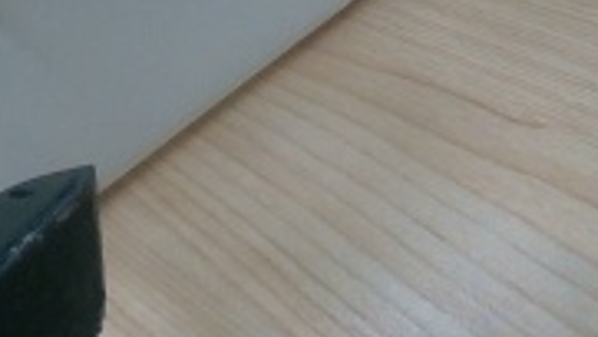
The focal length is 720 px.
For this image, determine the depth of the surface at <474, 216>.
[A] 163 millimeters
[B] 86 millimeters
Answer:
A
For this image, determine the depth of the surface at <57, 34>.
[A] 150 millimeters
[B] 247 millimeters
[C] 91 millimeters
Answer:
A
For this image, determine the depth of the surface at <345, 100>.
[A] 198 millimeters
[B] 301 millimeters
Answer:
A
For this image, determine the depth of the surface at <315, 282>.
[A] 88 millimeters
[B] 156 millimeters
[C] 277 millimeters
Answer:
B
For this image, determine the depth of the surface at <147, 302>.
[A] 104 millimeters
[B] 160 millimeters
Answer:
B
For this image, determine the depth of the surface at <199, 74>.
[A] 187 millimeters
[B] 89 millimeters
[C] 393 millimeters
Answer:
A
